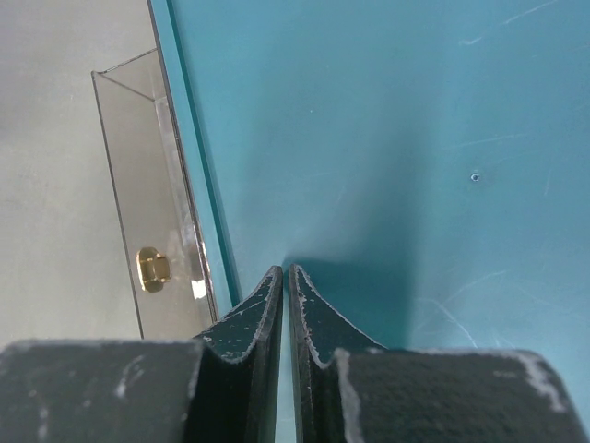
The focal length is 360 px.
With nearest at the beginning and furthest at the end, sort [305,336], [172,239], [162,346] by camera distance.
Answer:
[162,346]
[305,336]
[172,239]

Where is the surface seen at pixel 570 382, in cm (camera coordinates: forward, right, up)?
(12.2, 9.4, -5.4)

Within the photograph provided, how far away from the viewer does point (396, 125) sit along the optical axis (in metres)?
0.139

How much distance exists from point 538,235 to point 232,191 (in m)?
0.119

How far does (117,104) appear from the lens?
36.3 centimetres

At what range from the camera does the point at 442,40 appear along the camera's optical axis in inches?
5.34

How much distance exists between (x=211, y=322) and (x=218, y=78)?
0.233 m

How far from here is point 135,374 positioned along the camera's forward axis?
3.2cm

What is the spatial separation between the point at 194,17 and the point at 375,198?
11.5cm

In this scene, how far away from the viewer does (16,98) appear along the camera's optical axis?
0.402 meters

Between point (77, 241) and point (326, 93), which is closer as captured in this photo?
point (326, 93)

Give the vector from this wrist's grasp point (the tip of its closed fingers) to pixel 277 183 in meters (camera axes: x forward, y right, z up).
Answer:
(0.003, -0.003, 0.038)

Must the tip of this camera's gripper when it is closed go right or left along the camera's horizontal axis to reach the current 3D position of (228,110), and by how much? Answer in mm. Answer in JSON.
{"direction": "left", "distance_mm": 26}

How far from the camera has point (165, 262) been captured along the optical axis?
1.008ft

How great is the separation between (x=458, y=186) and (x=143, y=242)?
1.009 feet

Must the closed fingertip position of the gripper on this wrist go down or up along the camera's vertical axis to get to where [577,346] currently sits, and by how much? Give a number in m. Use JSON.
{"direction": "down", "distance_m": 0.022}

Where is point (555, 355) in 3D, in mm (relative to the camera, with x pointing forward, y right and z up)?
(124, 91, -46)

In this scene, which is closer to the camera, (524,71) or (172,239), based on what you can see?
(524,71)

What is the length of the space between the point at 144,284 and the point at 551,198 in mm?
279

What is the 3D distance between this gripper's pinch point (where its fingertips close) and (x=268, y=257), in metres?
0.011

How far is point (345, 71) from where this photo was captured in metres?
0.145

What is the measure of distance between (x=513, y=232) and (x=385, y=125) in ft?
0.198

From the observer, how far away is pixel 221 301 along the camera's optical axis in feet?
0.516

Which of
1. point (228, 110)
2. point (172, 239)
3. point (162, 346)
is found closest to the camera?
point (162, 346)

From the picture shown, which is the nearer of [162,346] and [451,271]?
[162,346]

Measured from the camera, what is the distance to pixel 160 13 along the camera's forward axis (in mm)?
157

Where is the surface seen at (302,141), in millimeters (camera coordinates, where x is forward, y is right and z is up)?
(149, 3, 34)
